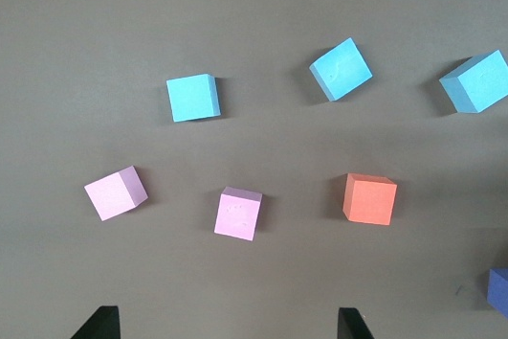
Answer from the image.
check: width of the light blue block near (339,70) < 5 in? Answer: Yep.
What would you say the width of the pink block near (116,193) is? Answer: Around 3.1 in.
Estimate depth: the orange block near (368,193). Answer: Around 21.0 in.
Tell me the distance between the light blue block near (339,70) and the orange block near (368,193). Answer: Around 7.0 in.
What's the z-distance of the light blue block near (339,70) from the camera? Answer: Around 19.8 in.
